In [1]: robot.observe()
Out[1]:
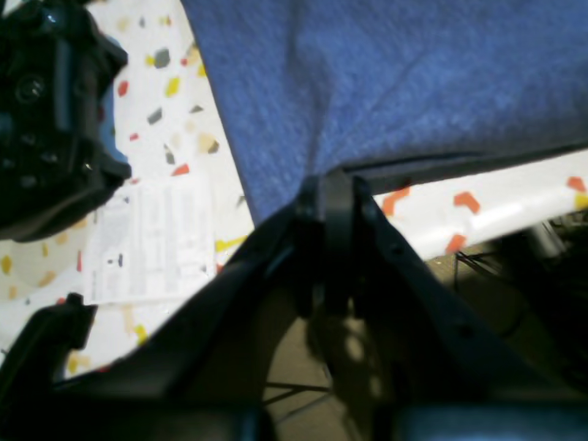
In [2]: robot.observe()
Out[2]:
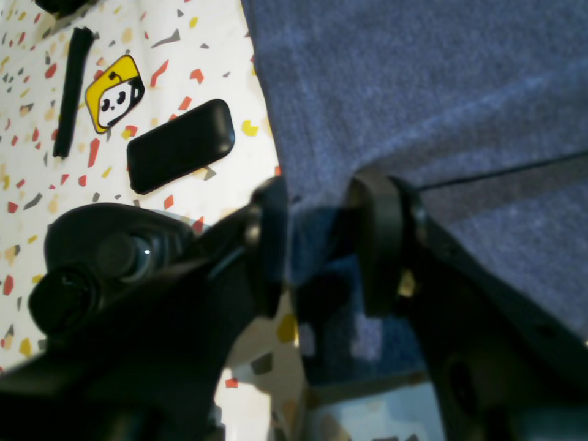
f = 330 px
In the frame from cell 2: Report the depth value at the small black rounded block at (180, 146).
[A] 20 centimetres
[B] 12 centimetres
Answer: A
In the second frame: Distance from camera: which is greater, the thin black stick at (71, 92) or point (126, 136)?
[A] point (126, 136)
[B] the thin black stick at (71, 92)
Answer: B
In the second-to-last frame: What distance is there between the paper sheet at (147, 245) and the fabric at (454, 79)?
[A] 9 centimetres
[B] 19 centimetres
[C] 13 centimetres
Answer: B
